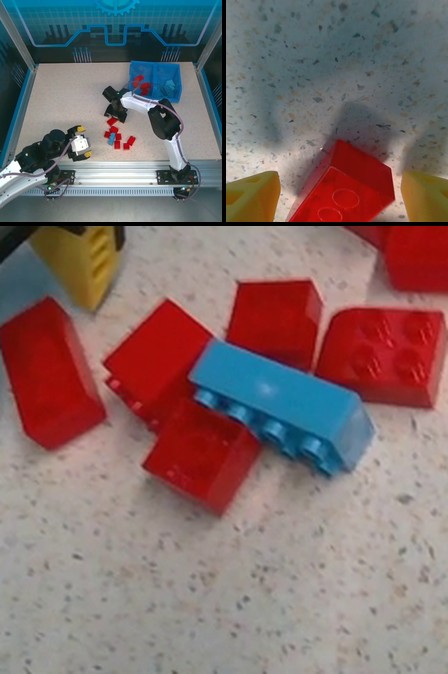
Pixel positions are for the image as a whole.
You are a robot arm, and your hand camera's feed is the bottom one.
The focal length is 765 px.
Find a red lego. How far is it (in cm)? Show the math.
Location: (49, 371)
Opposite edges: (13, 387), (85, 360)
Span in the image = sqrt((85 - 13)^2 + (387 - 360)^2) = 77 px
True span: about 3.4 cm
Distance = focal length * true span / span in the image = 765 * 3.4 / 77 = 33.8 cm
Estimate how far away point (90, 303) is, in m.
0.353
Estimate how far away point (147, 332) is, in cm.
30.6
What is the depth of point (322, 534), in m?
0.275
